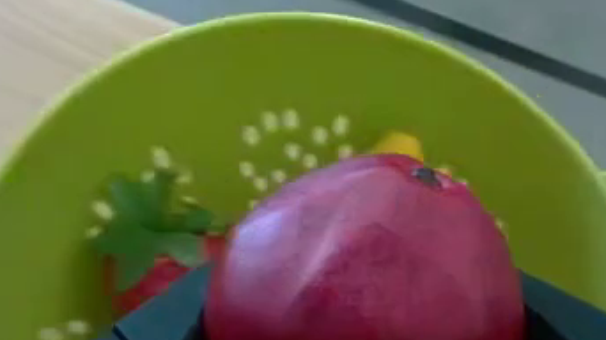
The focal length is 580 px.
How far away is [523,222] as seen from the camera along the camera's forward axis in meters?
0.164

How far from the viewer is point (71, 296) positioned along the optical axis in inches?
5.51

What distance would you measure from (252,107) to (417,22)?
1.611m

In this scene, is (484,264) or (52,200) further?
(52,200)

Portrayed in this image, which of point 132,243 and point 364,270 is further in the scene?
point 132,243

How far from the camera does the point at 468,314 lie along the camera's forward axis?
0.235 ft

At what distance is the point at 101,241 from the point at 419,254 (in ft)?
0.327

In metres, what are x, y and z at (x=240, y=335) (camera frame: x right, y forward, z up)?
(-0.008, 0.074, -0.021)

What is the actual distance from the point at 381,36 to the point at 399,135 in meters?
0.031

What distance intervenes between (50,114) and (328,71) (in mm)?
75

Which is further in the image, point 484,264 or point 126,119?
point 126,119

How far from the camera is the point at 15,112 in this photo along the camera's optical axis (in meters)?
0.210

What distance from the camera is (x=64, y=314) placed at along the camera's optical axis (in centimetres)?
13.7

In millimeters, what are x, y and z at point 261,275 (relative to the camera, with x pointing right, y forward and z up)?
(-5, 75, -14)

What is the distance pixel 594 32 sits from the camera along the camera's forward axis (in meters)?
1.777

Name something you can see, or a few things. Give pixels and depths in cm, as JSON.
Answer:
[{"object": "lime-green colander", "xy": [27, 241], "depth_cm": 12.8}]

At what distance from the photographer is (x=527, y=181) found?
0.160m

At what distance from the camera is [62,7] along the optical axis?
9.34 inches
